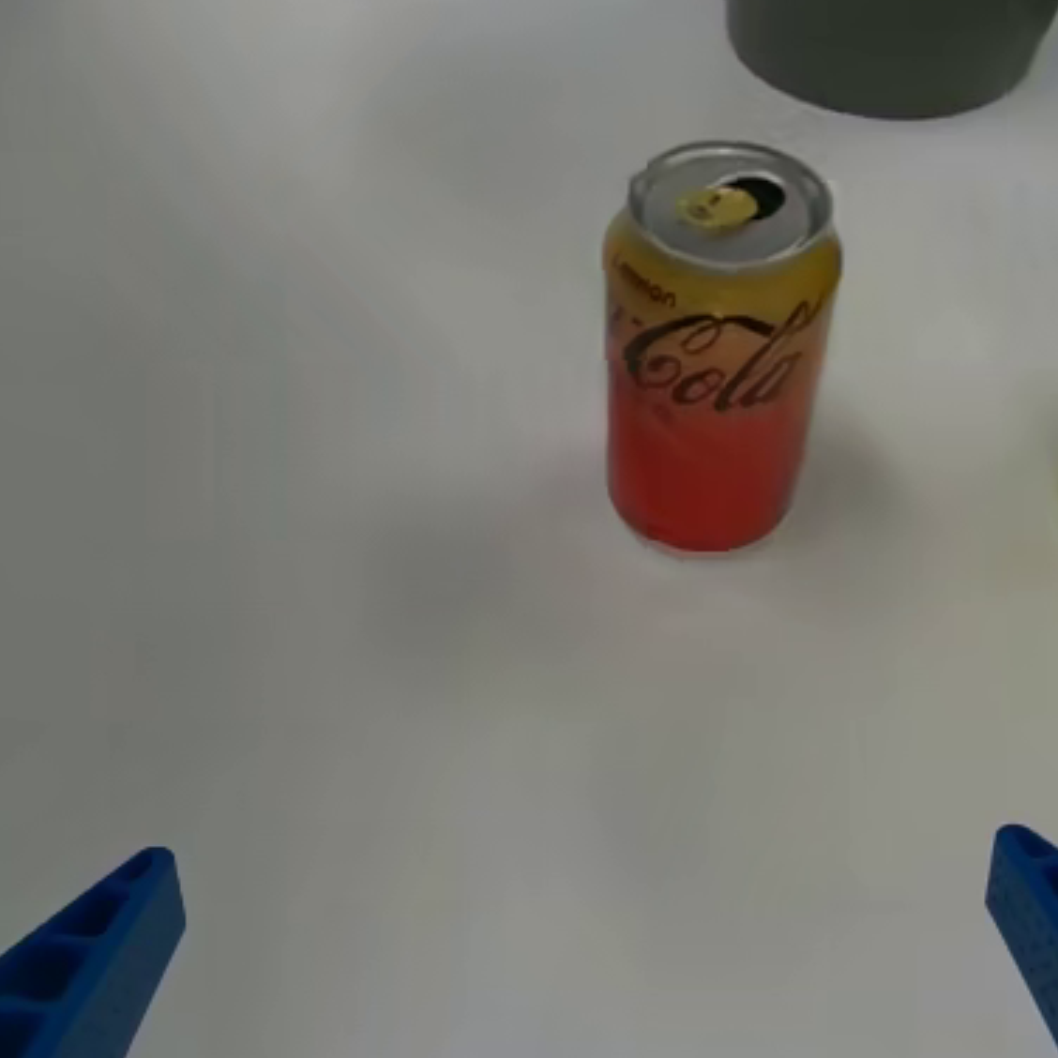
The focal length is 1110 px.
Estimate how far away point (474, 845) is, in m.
0.315
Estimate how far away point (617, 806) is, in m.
0.323
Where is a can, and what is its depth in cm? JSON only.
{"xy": [718, 350], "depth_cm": 29.2}
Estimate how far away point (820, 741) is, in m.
0.334
